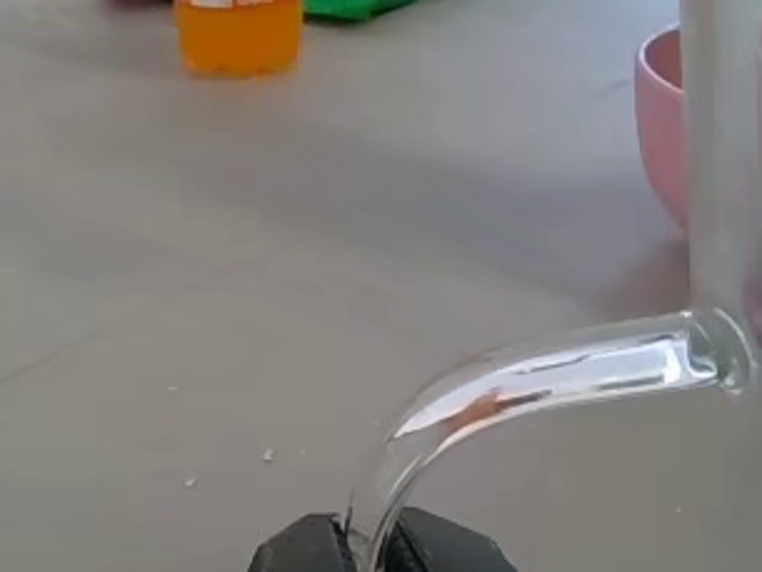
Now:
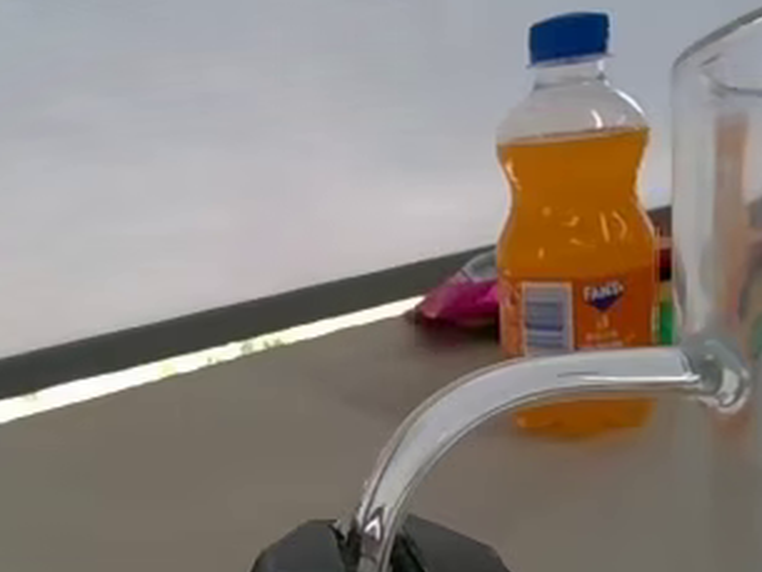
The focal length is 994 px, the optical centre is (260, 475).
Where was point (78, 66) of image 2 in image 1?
out of view
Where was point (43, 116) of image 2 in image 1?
out of view
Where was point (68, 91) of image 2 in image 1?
out of view
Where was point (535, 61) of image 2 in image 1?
out of view
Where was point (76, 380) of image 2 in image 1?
out of view
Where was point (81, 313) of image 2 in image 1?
out of view
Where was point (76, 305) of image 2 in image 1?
out of view
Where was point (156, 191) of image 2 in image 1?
out of view
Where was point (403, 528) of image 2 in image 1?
on the gripper
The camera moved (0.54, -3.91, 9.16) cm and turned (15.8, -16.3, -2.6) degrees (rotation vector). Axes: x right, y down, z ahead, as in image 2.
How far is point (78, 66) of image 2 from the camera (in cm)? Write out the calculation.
Same point in image 1: out of view, so can't triangulate
Depth by eye: about 65.8 cm
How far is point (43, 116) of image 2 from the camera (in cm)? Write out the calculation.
Same point in image 1: out of view, so can't triangulate
Depth by eye: about 65.6 cm
